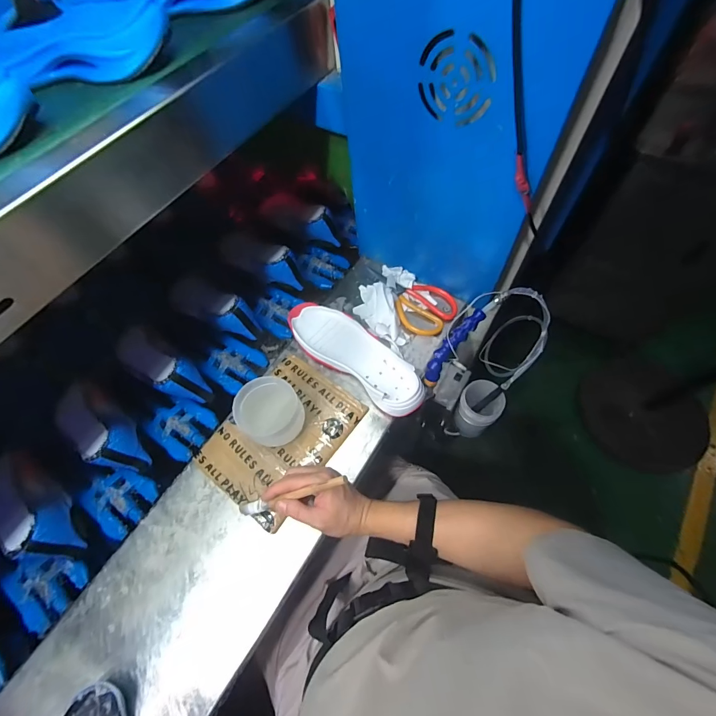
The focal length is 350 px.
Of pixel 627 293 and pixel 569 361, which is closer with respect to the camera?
pixel 627 293

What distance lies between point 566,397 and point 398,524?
1269 mm

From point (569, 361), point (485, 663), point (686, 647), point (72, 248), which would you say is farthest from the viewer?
point (569, 361)

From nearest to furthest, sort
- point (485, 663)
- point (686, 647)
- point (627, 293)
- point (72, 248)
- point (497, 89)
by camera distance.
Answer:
point (686, 647) < point (485, 663) < point (497, 89) < point (72, 248) < point (627, 293)

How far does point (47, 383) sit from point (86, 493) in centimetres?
30.8

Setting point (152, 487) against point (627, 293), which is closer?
point (152, 487)

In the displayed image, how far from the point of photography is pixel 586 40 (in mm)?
307

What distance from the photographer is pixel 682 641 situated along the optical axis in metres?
0.18

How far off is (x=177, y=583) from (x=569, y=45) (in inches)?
29.69

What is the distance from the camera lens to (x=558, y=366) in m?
1.44

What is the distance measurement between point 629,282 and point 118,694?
1627 mm

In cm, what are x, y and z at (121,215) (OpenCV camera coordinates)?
(-51.7, -31.1, 77.3)

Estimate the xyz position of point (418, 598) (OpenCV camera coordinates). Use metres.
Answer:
(0.070, 0.279, 0.410)

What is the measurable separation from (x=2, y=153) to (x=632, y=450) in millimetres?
1736

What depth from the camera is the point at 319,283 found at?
765 millimetres

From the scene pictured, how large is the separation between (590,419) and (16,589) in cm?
166.4

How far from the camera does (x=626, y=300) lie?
127.5 centimetres

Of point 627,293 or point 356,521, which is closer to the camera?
point 356,521

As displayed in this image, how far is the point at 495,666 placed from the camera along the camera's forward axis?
0.22 metres

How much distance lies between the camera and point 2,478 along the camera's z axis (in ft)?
1.81

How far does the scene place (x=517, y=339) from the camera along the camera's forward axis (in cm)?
102.7

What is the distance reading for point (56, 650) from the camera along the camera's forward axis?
1.514 ft

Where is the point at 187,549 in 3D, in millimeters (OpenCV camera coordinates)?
(-243, 273, 505)
